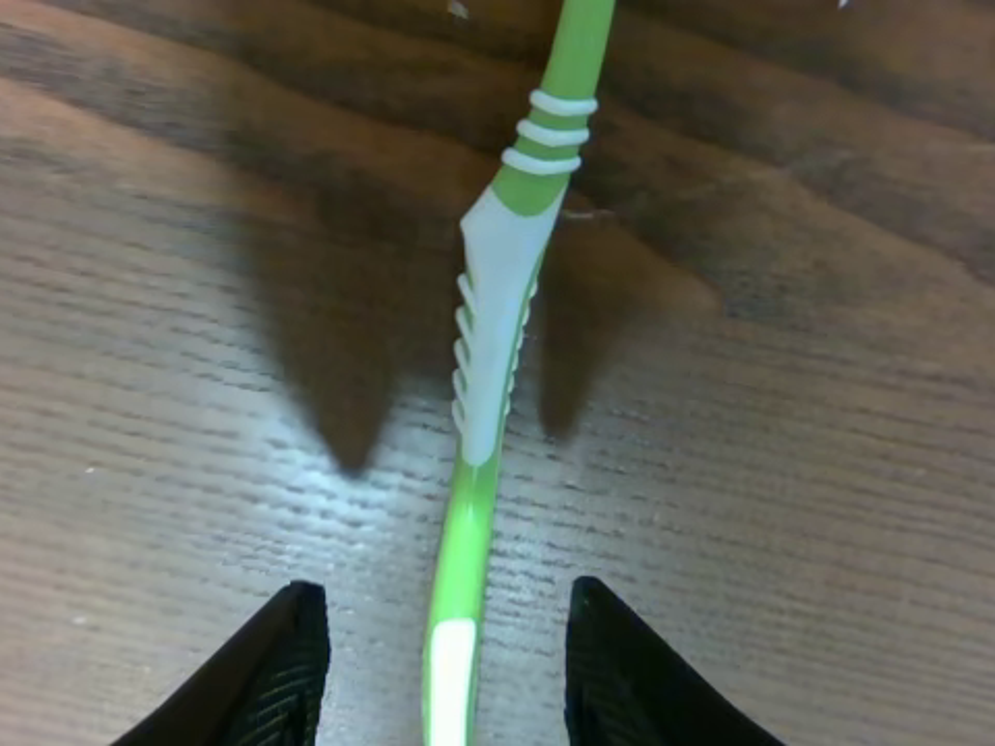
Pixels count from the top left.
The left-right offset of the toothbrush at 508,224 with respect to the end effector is 1.1 centimetres right.
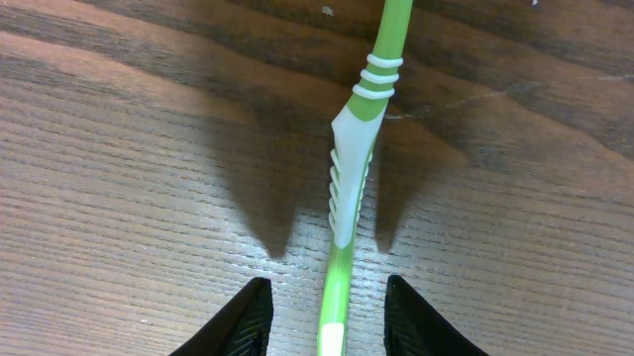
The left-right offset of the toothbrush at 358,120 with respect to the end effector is 1.0 centimetres right.
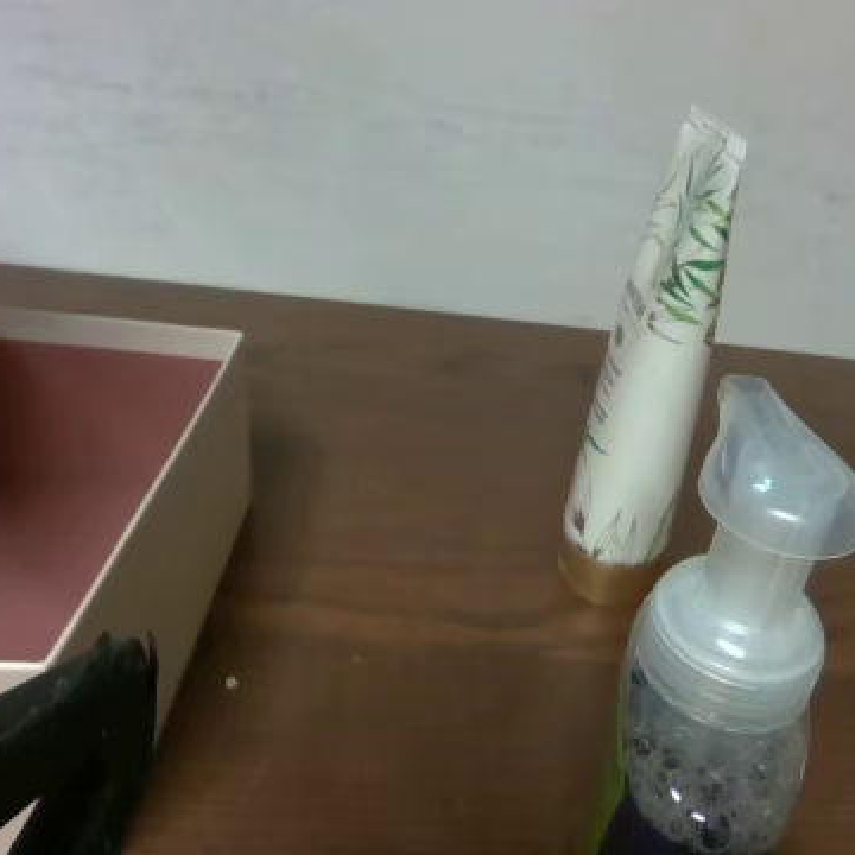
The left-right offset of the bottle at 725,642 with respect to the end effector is 4.1 centimetres right.
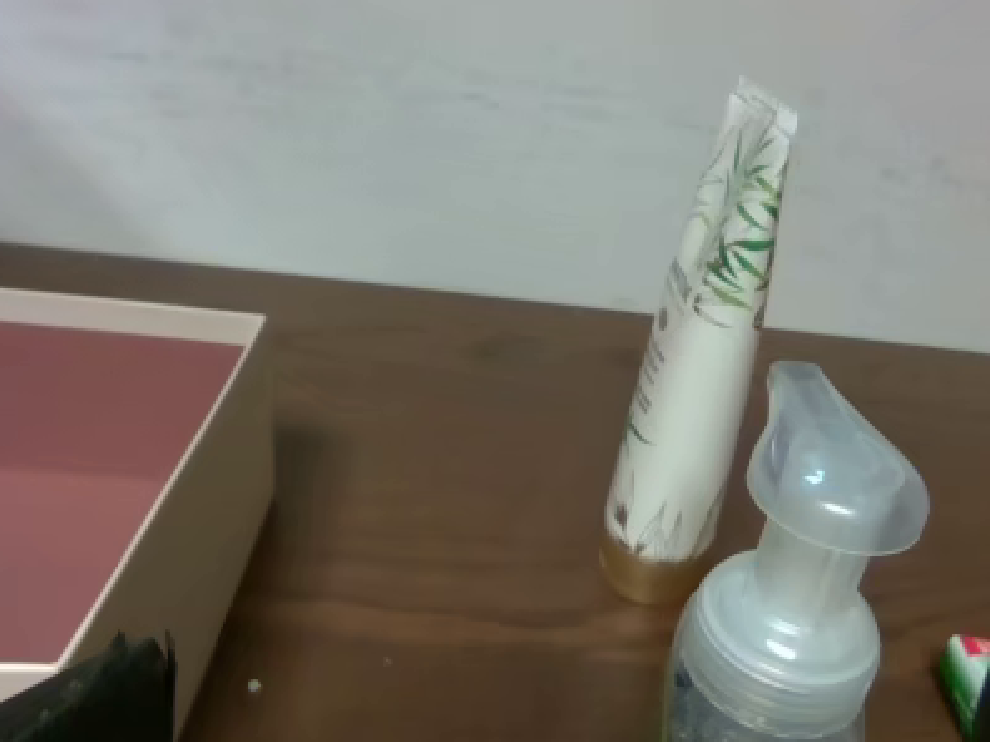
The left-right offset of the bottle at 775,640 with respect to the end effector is 4.1 centimetres right.
